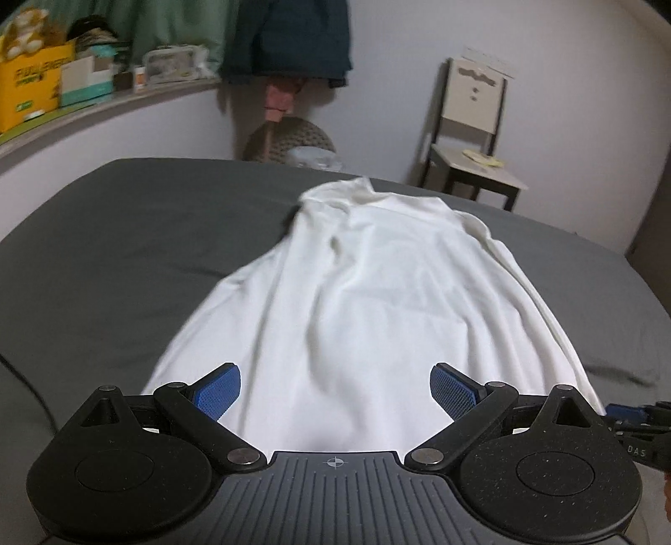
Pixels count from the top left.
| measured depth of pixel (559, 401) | 0.075m |
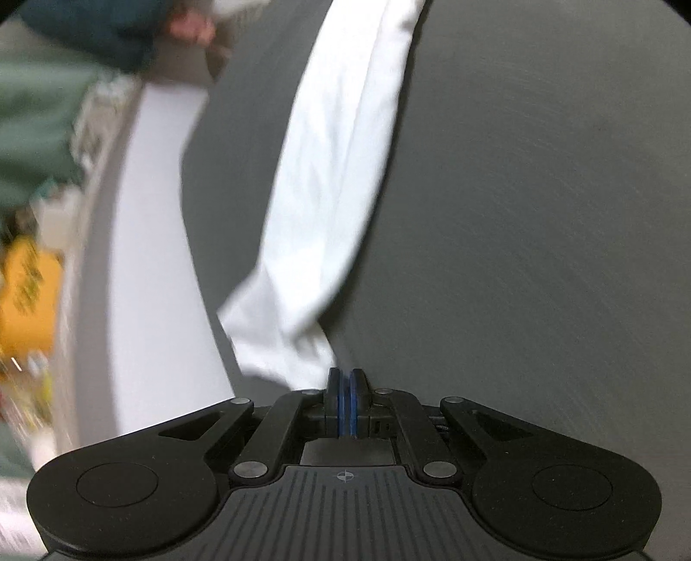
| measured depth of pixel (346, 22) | 0.182m |
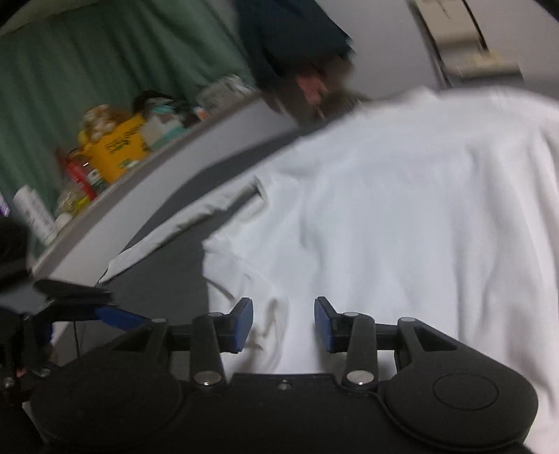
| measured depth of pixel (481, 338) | 0.112m |
